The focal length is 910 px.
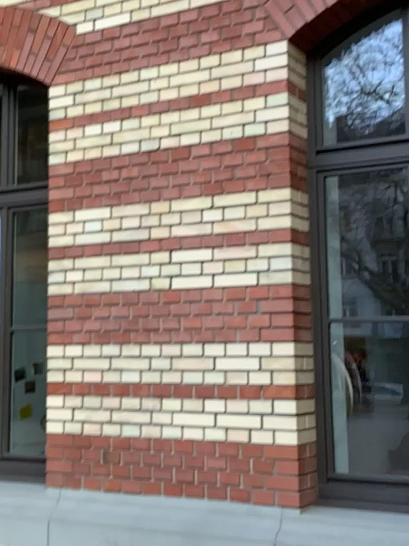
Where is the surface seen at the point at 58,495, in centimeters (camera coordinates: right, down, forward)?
(-80, 121, 501)

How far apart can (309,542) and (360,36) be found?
2527 mm

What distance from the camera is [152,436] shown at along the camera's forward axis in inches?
191

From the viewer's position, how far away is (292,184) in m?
4.56

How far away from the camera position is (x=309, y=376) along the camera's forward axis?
14.8 feet

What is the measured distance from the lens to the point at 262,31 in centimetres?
470

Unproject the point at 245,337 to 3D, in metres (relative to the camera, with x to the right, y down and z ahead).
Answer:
(0.21, 0.33, 4.61)

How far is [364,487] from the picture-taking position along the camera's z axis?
451 centimetres

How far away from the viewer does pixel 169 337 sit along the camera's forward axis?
484cm

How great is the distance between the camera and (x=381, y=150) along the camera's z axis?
14.9ft

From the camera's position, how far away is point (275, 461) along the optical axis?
4504mm

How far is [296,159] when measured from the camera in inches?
180

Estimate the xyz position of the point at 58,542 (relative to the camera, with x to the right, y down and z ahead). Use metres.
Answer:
(-0.79, 1.45, 4.95)
